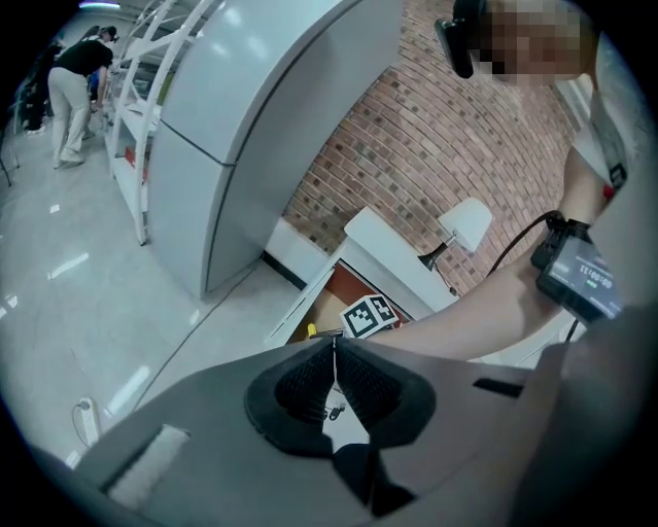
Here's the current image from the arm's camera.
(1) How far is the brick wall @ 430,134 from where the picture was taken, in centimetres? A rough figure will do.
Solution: 58 cm
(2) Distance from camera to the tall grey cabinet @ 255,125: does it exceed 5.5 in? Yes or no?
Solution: yes
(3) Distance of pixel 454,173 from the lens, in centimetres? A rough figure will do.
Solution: 62 cm
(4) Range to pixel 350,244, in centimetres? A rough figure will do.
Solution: 37 cm
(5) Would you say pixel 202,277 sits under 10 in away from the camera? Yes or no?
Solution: no
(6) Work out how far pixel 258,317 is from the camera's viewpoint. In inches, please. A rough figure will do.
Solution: 32 in
